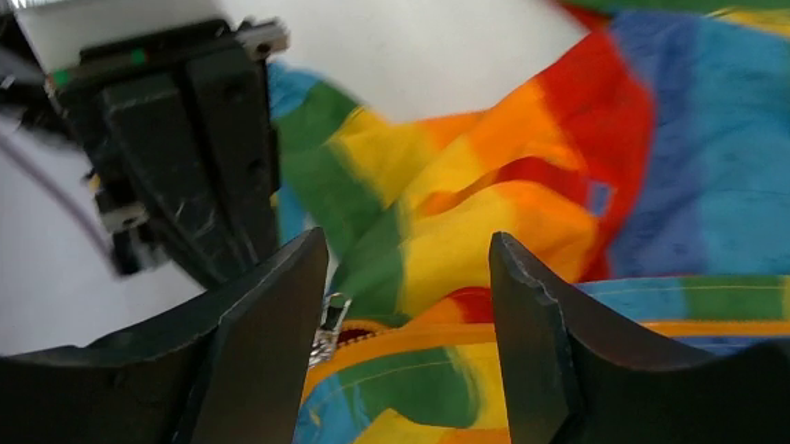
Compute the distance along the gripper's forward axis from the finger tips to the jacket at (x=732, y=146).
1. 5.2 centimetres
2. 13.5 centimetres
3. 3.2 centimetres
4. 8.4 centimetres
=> 2.
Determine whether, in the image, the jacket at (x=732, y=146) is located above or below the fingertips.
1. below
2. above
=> 2.
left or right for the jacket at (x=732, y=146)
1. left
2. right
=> 2.
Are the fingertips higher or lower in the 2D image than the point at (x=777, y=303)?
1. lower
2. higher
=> 2.
